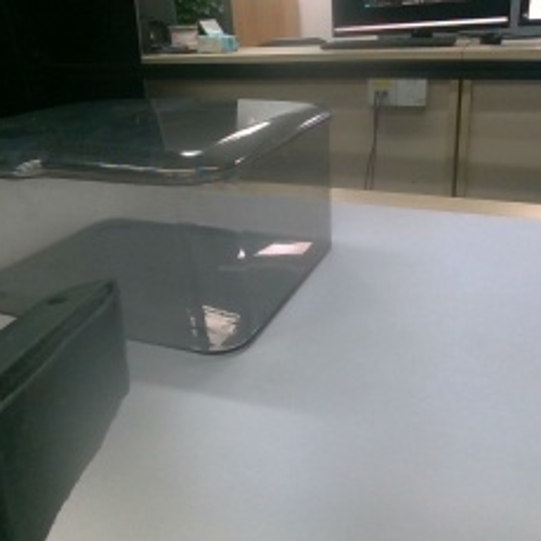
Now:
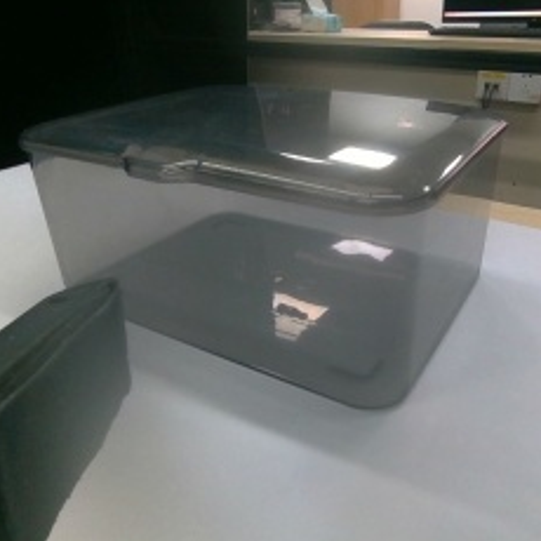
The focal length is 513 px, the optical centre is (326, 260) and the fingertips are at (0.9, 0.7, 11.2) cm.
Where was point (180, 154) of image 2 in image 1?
[32, 154]
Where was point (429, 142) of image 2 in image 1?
[256, 125]
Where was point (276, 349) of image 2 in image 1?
[141, 319]
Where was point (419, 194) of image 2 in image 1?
[232, 164]
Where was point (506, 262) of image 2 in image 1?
[363, 235]
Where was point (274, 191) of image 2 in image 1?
[113, 176]
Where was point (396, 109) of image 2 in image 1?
[249, 106]
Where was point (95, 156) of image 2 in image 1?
out of view
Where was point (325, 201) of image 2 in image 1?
[154, 178]
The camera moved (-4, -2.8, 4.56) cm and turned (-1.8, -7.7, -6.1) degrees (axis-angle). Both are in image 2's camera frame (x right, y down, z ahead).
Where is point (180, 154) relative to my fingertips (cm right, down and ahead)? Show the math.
Match in image 1: (32, 154)
Lens distortion: small
With the camera's turn undone = (32, 154) rotated by (1.8, 7.7, 6.1) degrees = (128, 119)
Parallax in x = 128 - 180 = -52 px
Pixels from centre = 128 - 326 = -198 px
Depth = (focal length · move right - pixels from centre · move ahead) / parallax = (513 · (-4) - (-198) · 4.56) / (-52) = (-2052 - (-902.88)) / (-52) = -1149.12 / (-52) = 22.1 cm
Right of the camera = (x - centre x) · depth / focal length = (180 - 326) · 22.1 / 513 = -6.3 cm
Down from the camera = (y - centre y) · depth / focal length = (154 - 260) · 22.1 / 513 = -4.6 cm
Offset = (right, down, depth) - fingertips = (-6.3, -4.6, 22.1) - (0.9, 0.7, 11.2) = (-7.2, -5.3, 10.9) cm
Between the fingers? no
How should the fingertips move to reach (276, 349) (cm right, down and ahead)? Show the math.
Match in image 1: (141, 319)
Lens distortion: small
With the camera's turn undone = (141, 319) rotated by (1.8, 7.7, 6.1) degrees = (212, 285)
Parallax in x = 212 - 276 = -64 px
Pixels from centre = 212 - 326 = -114 px
Depth = (focal length · move right - pixels from centre · move ahead) / parallax = (513 · (-4) - (-114) · 4.56) / (-64) = (-2052 - (-519.84)) / (-64) = -1532.16 / (-64) = 23.9 cm
Right of the camera = (x - centre x) · depth / focal length = (276 - 326) · 23.9 / 513 = -2.3 cm
Down from the camera = (y - centre y) · depth / focal length = (349 - 260) · 23.9 / 513 = 4.1 cm
Offset = (right, down, depth) - fingertips = (-2.3, 4.1, 23.9) - (0.9, 0.7, 11.2) = (-3.2, 3.4, 12.7) cm
Between the fingers? no
